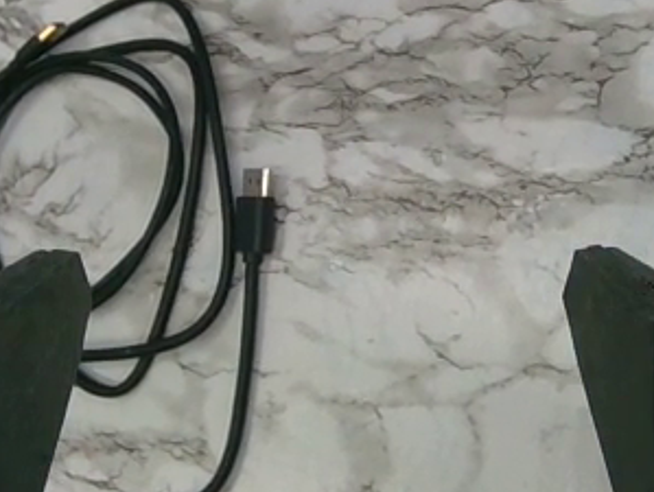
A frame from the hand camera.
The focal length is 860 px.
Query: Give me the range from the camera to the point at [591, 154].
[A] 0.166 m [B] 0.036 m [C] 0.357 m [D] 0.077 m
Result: [C] 0.357 m
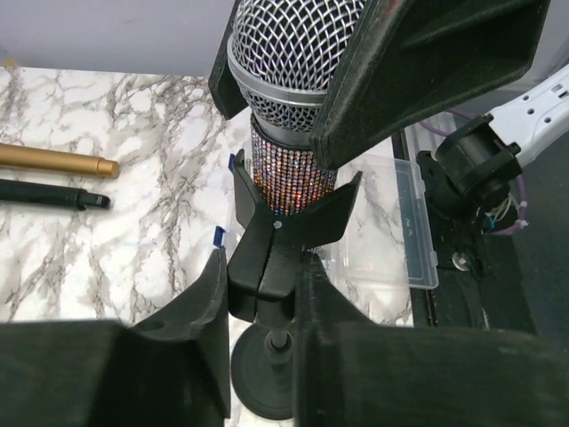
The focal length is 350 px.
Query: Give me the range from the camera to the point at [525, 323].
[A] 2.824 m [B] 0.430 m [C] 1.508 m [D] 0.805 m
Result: [B] 0.430 m
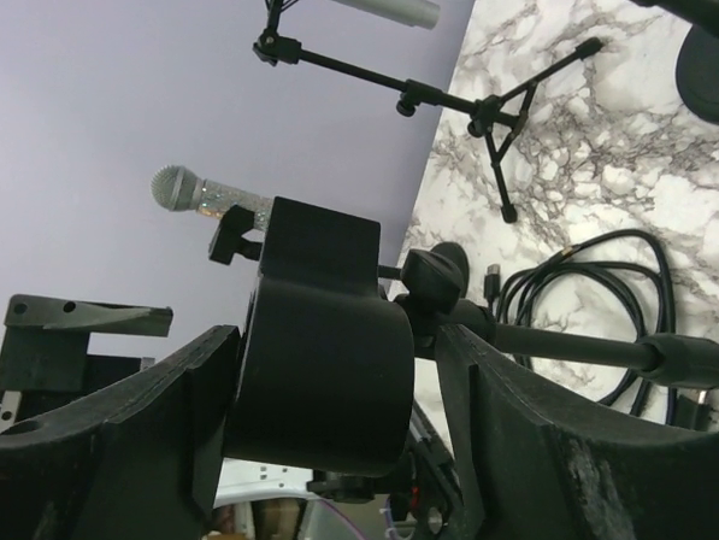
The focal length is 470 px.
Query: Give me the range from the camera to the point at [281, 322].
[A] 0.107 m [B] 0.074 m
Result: [A] 0.107 m
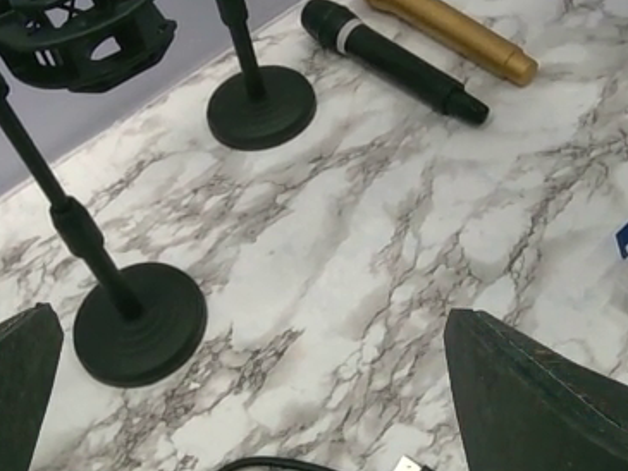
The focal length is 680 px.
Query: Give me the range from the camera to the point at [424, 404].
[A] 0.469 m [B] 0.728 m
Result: [A] 0.469 m
